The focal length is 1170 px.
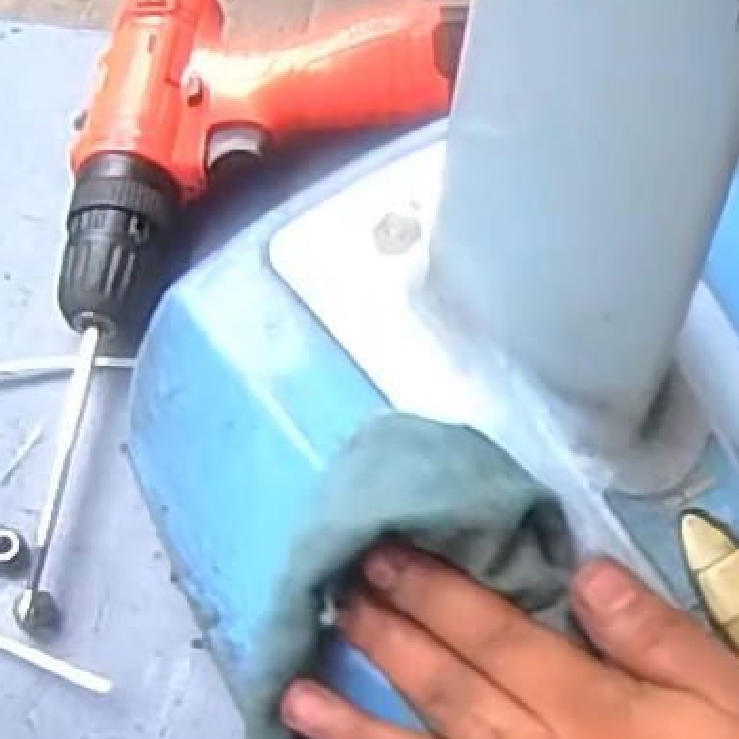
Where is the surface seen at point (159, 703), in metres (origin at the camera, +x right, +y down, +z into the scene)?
(-0.078, 0.124, 0.425)

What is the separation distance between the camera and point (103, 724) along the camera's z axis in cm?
42.0

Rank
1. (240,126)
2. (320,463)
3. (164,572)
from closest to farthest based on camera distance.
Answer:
(320,463) → (164,572) → (240,126)

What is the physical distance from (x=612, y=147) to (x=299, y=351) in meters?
0.152

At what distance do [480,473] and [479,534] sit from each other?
2.6 cm

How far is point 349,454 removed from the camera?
0.379 m

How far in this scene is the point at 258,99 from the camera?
0.522 meters

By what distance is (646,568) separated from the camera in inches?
15.13

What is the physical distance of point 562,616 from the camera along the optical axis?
36.6 cm

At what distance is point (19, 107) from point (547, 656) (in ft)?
1.268

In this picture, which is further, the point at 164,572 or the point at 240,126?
the point at 240,126

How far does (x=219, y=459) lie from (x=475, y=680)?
4.96 inches

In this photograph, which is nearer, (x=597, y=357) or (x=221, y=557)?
(x=597, y=357)

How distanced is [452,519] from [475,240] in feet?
0.288

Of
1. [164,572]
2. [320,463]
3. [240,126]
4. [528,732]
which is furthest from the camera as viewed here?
[240,126]

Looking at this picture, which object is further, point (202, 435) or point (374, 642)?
point (202, 435)

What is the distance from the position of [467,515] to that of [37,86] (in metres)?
0.356

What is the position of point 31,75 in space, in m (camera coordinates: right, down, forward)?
(-0.171, -0.149, 0.588)

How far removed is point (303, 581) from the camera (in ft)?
1.164

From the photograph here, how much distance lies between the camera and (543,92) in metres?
0.306

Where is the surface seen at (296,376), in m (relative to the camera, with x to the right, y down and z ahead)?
(-0.026, 0.002, 0.412)

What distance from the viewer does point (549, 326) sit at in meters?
0.367

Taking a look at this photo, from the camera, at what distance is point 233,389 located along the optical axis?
0.417 meters
